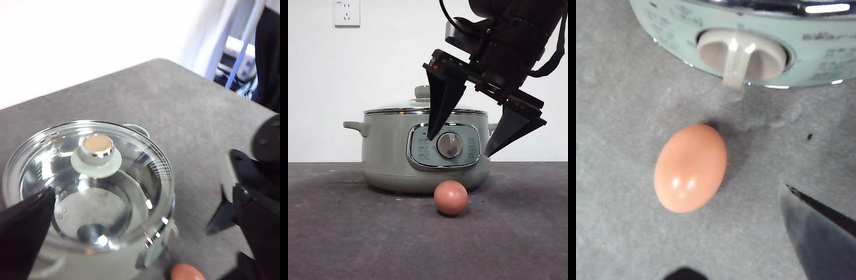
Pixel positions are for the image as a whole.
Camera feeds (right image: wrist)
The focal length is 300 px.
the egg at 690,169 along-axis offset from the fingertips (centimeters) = 5
